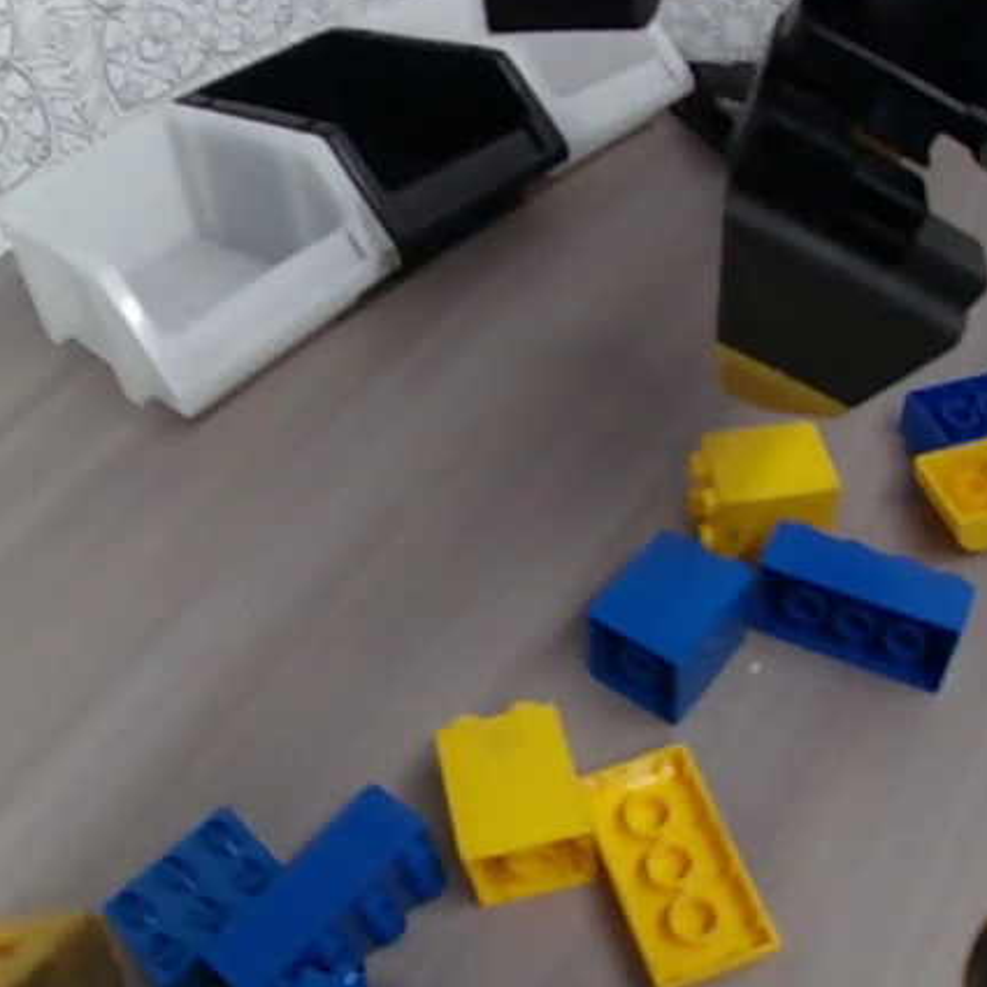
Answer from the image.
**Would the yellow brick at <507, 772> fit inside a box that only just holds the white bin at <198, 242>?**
Yes.

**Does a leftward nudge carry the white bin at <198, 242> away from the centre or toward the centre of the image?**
Away from the centre.

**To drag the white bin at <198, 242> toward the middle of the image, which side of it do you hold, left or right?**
Right.

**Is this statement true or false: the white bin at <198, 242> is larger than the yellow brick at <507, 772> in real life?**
True.

